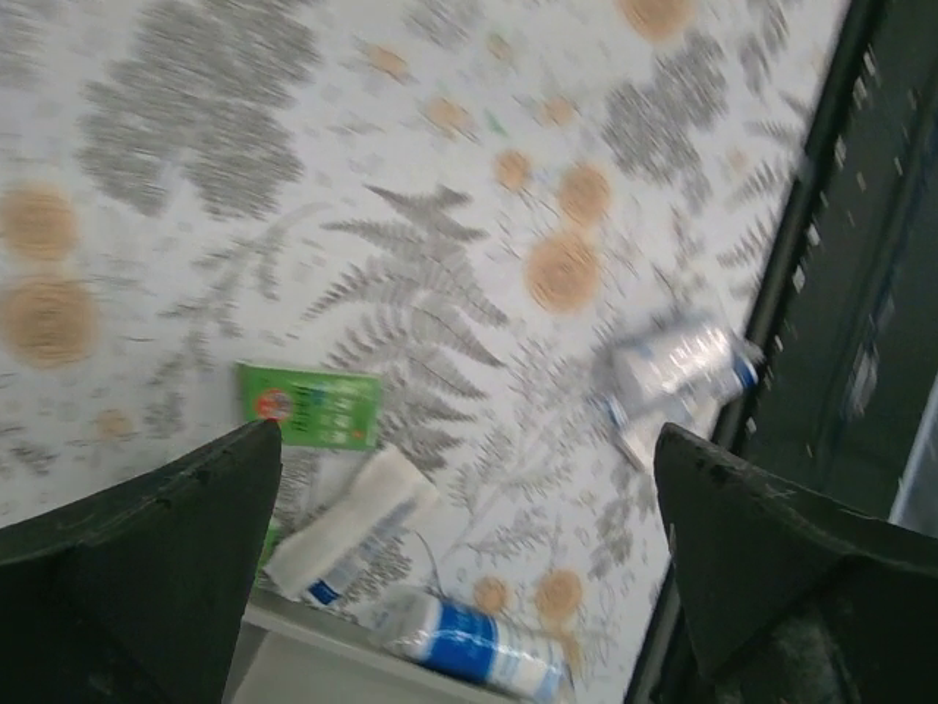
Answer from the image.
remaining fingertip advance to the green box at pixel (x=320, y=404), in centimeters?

About 8.5 centimeters

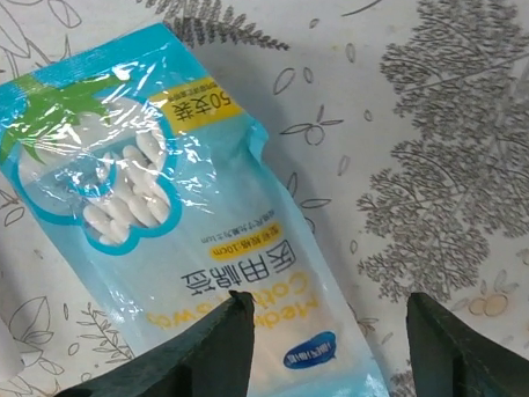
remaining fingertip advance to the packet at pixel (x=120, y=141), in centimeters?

About 4.3 centimeters

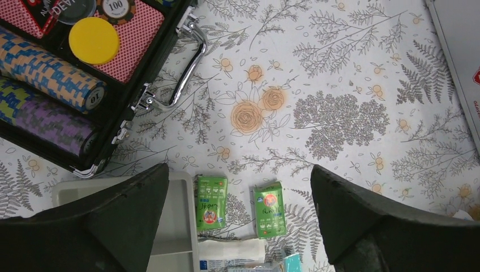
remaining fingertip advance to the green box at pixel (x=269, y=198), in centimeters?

About 5.0 centimeters

